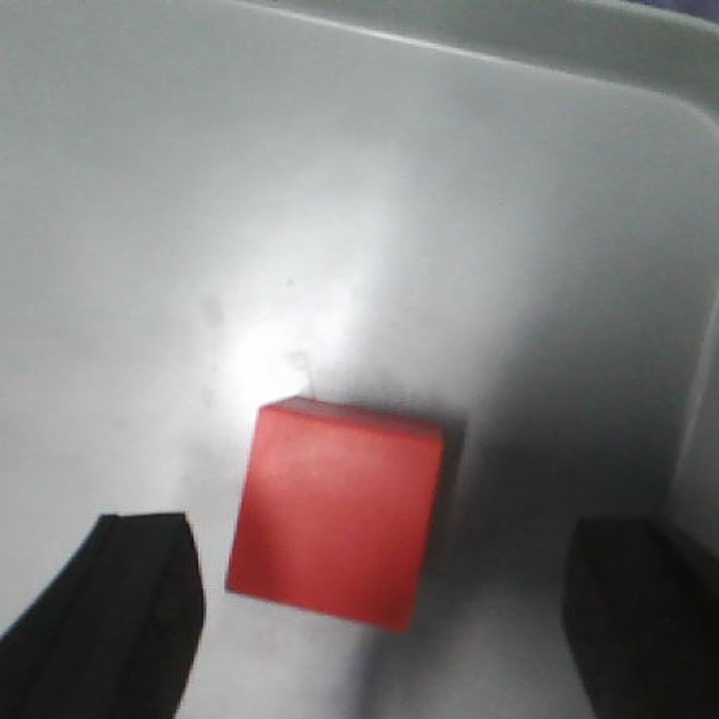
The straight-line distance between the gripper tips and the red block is 3.1 centimetres.
